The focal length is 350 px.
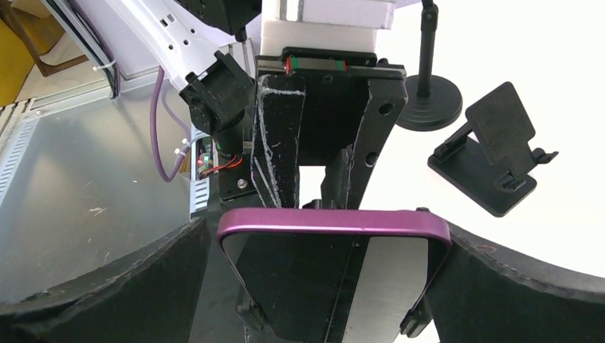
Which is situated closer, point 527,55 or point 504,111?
point 504,111

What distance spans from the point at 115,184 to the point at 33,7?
2.978m

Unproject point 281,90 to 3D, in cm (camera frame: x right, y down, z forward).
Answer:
(-1.0, -3.8, 16.2)

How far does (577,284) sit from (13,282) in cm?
62.6

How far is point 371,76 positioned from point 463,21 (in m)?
0.593

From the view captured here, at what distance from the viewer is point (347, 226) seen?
0.103 meters

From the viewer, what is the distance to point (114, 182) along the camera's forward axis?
1.853ft

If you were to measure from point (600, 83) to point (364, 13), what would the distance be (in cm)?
54.7

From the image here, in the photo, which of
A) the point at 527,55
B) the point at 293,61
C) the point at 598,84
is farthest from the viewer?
the point at 527,55

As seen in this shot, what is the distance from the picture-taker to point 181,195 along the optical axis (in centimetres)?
51.8

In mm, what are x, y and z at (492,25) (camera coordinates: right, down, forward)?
(347, -266, 618)

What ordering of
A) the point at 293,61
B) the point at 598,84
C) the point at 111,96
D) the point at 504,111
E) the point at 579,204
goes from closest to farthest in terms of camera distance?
the point at 293,61 < the point at 504,111 < the point at 579,204 < the point at 598,84 < the point at 111,96

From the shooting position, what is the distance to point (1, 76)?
2.273m

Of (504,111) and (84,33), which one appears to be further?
(84,33)

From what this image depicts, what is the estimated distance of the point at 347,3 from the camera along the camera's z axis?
0.126 metres

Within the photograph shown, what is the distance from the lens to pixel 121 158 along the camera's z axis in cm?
59.9

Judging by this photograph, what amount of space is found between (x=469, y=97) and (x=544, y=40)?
19.3cm

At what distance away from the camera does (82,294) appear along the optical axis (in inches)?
2.70

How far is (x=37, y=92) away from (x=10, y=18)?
0.561 meters

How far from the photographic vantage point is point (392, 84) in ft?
0.573

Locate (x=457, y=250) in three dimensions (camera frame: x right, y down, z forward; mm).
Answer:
(49, 25, 106)

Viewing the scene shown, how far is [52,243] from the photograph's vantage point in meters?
0.510
